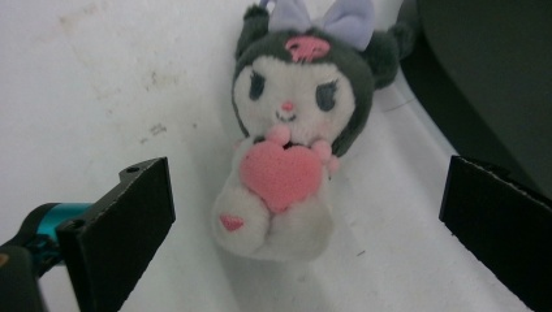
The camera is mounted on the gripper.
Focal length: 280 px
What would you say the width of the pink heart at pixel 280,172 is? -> roughly 2.6 centimetres
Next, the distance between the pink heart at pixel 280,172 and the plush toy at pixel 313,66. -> roughly 4.5 centimetres
